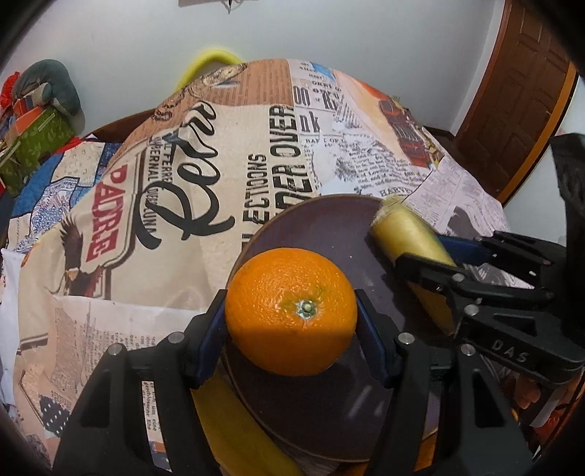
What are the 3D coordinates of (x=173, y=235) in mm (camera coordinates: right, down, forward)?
(-99, 0, 168)

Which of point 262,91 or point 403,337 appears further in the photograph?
point 262,91

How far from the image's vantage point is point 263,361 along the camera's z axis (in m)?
0.083

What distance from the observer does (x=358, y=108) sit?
379 millimetres

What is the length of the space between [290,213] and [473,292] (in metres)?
0.130

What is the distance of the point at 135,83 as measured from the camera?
0.796 meters

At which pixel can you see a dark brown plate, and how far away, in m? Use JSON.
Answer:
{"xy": [322, 219], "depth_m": 0.169}

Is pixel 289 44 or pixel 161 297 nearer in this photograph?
pixel 161 297

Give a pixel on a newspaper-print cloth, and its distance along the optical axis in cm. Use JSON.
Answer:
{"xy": [219, 164], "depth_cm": 25.6}

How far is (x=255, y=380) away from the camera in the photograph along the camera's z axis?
0.343 feet

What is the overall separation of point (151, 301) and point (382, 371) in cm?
13.9

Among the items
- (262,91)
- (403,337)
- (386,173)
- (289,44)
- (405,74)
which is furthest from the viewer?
(405,74)

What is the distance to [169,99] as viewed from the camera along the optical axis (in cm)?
38.4

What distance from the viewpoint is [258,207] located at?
0.646ft

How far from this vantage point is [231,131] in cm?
29.4

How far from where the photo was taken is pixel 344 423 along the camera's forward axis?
0.097 m

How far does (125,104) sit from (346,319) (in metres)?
1.510

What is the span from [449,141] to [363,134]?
2183mm

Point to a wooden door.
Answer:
(519, 91)

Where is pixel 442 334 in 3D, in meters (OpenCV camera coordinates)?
(0.115, 0.076, 0.134)
